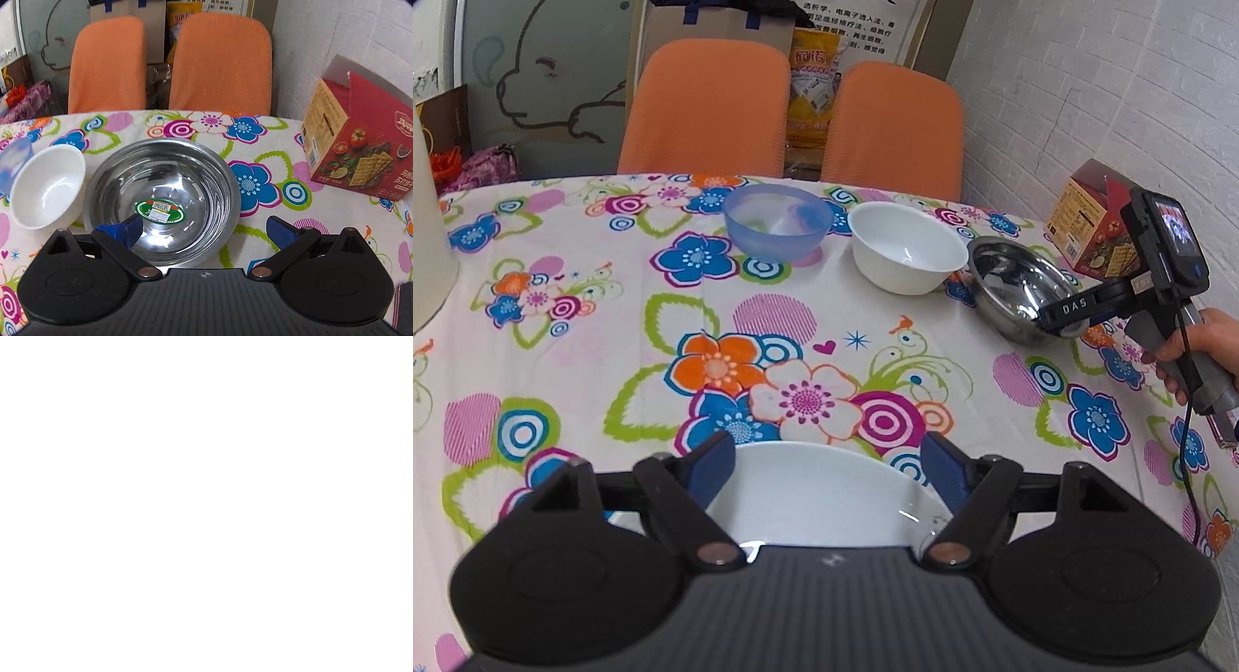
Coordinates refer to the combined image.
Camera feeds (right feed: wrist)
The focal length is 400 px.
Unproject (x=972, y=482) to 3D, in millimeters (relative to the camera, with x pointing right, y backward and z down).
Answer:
(41, -100, 41)

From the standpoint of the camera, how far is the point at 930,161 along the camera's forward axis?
92.4cm

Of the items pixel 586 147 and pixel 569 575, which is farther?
pixel 586 147

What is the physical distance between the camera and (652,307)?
0.285m

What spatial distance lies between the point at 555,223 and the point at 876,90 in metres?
0.787

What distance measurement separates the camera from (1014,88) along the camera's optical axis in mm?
873

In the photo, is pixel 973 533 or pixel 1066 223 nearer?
pixel 973 533

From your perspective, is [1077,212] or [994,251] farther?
[1077,212]

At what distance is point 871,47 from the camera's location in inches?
43.21

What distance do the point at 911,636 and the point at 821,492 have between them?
0.146 meters

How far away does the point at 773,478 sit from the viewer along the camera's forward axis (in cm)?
17.9

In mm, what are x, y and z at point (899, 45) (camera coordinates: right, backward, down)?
(247, -1100, -1026)

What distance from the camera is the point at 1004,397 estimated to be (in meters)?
0.297

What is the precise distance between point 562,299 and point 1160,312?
1.610 ft

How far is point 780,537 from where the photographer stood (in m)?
0.177

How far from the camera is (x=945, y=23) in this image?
1.023 meters

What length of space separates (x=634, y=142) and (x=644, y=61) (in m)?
0.408
